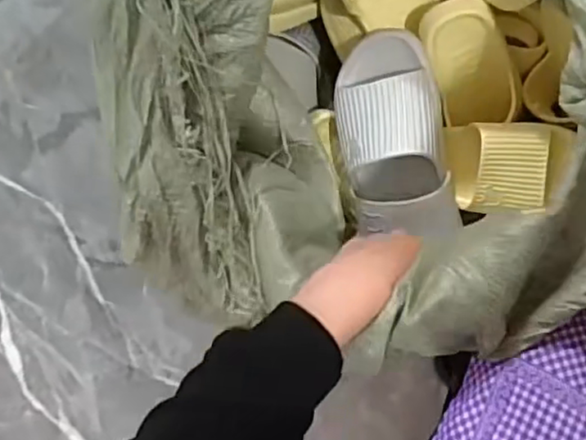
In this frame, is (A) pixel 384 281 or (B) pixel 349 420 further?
(B) pixel 349 420

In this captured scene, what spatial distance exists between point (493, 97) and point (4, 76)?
95.5cm

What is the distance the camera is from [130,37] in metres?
0.517

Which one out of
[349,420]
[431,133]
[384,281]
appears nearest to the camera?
[384,281]

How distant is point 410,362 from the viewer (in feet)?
3.378

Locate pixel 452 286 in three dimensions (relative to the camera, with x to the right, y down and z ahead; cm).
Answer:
(11.2, 4.6, 42.1)

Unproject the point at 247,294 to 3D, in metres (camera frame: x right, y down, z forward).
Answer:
(-0.030, 0.057, 0.510)

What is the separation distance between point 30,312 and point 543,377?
3.475ft

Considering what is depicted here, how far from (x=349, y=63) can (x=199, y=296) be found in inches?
10.90

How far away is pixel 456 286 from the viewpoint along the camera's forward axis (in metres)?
0.420

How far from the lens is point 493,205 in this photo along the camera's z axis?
0.634m

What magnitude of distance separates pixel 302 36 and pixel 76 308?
682 millimetres

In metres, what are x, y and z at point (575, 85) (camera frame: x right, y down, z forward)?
(0.228, -0.108, 0.463)

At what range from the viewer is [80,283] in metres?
1.211

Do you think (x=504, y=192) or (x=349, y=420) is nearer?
(x=504, y=192)

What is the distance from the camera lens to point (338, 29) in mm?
740

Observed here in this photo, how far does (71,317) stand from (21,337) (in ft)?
0.411

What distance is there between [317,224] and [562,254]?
22.1 cm

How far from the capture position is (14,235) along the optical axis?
1.266 metres

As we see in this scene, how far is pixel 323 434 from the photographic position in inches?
42.32

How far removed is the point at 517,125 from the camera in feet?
2.005

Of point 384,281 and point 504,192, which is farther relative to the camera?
point 504,192

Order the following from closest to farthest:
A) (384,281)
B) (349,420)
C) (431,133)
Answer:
(384,281)
(431,133)
(349,420)
